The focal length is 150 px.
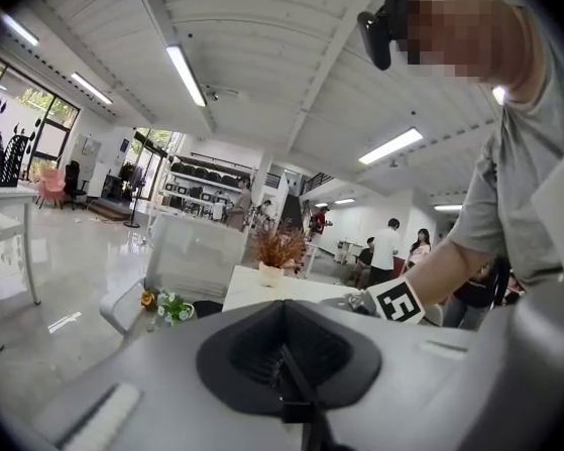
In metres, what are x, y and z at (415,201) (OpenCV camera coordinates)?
(3.377, -0.621, 3.137)

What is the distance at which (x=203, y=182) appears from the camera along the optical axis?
2.94m

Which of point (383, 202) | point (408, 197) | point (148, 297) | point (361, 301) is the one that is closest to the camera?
point (361, 301)

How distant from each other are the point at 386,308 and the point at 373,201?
4917 mm

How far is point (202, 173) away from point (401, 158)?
4008mm

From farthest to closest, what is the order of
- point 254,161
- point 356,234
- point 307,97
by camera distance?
point 254,161 > point 356,234 > point 307,97

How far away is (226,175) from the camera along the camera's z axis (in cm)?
310.0

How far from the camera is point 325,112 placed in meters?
2.06

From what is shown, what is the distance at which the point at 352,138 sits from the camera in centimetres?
246.5

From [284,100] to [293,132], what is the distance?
0.67 meters

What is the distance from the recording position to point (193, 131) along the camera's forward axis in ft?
10.20

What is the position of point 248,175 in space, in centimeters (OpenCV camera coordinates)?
(-68.9, -105.4, 303.8)

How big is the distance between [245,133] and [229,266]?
3.55m

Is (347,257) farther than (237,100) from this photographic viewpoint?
Yes

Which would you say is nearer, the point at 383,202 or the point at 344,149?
the point at 344,149

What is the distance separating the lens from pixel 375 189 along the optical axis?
392.3cm

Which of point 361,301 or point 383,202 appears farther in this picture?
point 383,202

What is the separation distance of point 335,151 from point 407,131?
185.8 centimetres

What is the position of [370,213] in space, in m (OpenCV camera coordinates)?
(2.667, -0.368, 4.211)

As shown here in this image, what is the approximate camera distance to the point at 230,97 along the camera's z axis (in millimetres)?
2112

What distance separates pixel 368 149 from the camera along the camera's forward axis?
260.6 cm

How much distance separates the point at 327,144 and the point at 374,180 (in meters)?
1.83

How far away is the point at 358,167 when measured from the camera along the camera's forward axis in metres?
3.46
